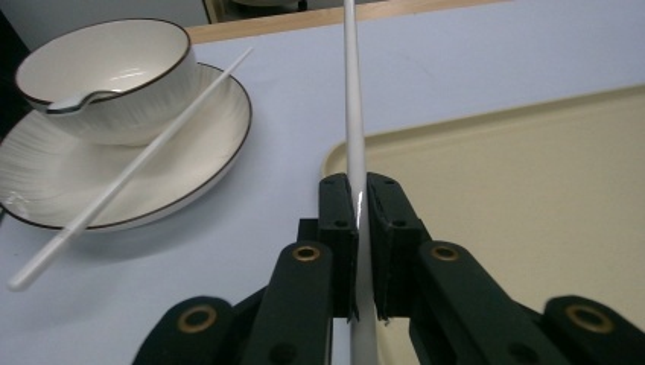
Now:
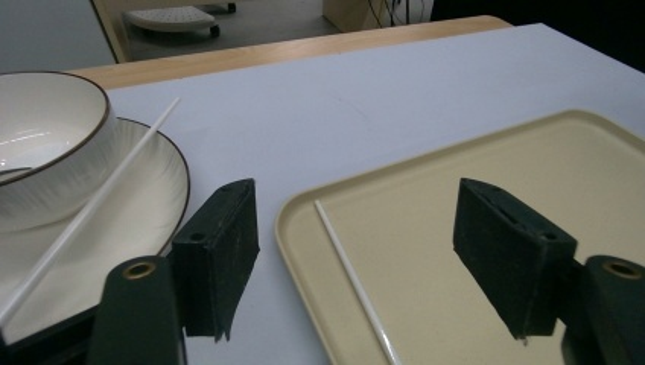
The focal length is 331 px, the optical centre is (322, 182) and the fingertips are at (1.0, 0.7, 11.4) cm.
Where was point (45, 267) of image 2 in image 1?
[130, 174]
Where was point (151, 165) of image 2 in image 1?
[223, 104]
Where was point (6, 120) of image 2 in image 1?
[116, 59]
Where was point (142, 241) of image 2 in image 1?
[206, 166]
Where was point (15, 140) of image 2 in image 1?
[124, 77]
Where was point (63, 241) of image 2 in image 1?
[145, 154]
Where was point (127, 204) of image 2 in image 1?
[199, 137]
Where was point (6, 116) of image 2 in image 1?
[116, 55]
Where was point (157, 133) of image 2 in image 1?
[229, 76]
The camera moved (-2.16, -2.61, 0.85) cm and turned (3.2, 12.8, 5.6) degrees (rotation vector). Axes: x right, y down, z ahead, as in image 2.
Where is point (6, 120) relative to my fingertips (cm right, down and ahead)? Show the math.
In image 1: (116, 59)
Lens distortion: small
Corrected for the turn = (116, 59) rotated by (-3.2, -12.8, -5.6) degrees = (-13, 86)
Disparity in y = 86 - 120 = -34 px
Pixels from centre = 86 - 182 = -96 px
Depth = (focal length * move down - pixels from centre * move ahead) / disparity = (331 * (-2.61) - (-96) * 0.85) / (-34) = (-863.91 - (-81.6)) / (-34) = -782.31 / (-34) = 23.0 cm
Right of the camera = (x - centre x) * depth / focal length = (6 - 322) * 23.0 / 331 = -22.0 cm
Down from the camera = (y - centre y) * depth / focal length = (120 - 182) * 23.0 / 331 = -4.3 cm
Offset = (right, down, depth) - fingertips = (-22.0, -4.3, 23.0) - (1.0, 0.7, 11.4) = (-23.0, -5.0, 11.6) cm
Would closing now pinch that exact spot? no
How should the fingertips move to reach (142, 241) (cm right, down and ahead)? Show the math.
In image 1: (206, 166)
Lens distortion: small
Corrected for the turn = (206, 166) rotated by (-3.2, -12.8, -5.6) degrees = (114, 200)
Disparity in y = 200 - 241 = -41 px
Pixels from centre = 200 - 182 = 18 px
Depth = (focal length * move down - pixels from centre * move ahead) / disparity = (331 * (-2.61) - 18 * 0.85) / (-41) = (-863.91 - 15.3) / (-41) = -879.21 / (-41) = 21.4 cm
Right of the camera ~ -11.8 cm
Down from the camera ~ 3.8 cm
Offset = (right, down, depth) - fingertips = (-11.8, 3.8, 21.4) - (1.0, 0.7, 11.4) = (-12.8, 3.1, 10.0) cm
Would closing now pinch that exact spot? no
